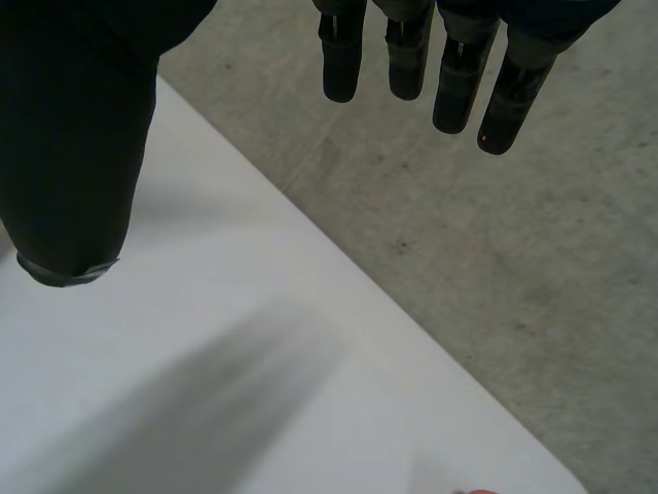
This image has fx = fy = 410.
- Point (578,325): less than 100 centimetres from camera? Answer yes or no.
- Yes.
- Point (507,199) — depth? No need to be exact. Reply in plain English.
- 55 centimetres or so.
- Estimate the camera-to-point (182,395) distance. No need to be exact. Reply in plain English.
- I'd say 29 centimetres.
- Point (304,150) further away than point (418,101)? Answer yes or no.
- Yes.
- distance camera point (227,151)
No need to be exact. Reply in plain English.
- I'd say 68 centimetres.
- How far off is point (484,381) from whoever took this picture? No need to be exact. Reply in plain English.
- Point (484,381) sits about 61 centimetres away.
